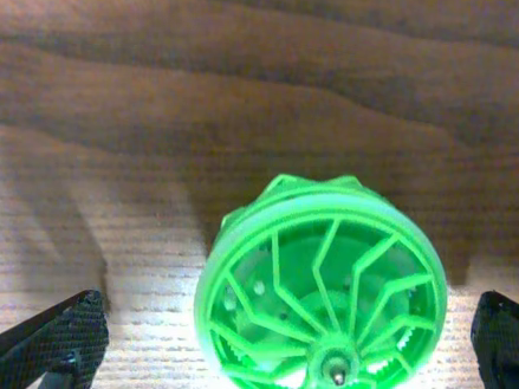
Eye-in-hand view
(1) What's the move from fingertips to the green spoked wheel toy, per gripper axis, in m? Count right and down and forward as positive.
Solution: 0.009, -0.018, -0.009
